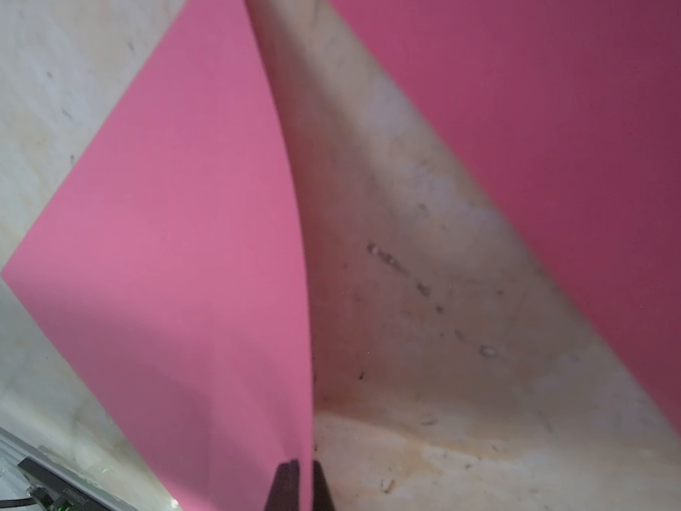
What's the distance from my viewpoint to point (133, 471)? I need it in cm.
19.5

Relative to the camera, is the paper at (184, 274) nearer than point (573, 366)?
No

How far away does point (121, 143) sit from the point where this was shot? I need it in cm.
8.3

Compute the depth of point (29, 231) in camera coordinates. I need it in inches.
4.7

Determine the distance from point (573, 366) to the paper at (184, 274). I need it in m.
0.096

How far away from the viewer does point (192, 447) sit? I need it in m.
0.141

